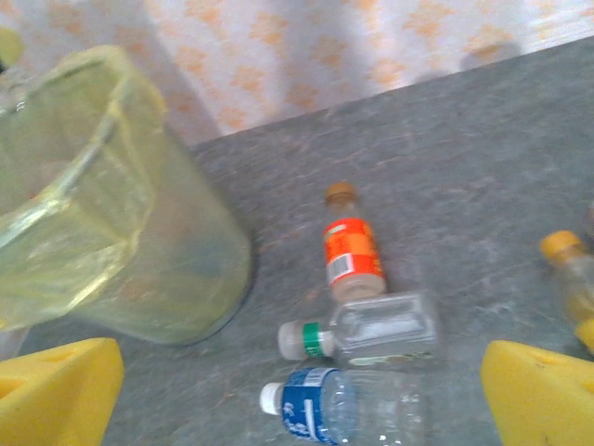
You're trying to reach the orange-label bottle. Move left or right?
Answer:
Right
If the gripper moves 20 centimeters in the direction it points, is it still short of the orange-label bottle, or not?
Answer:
Yes
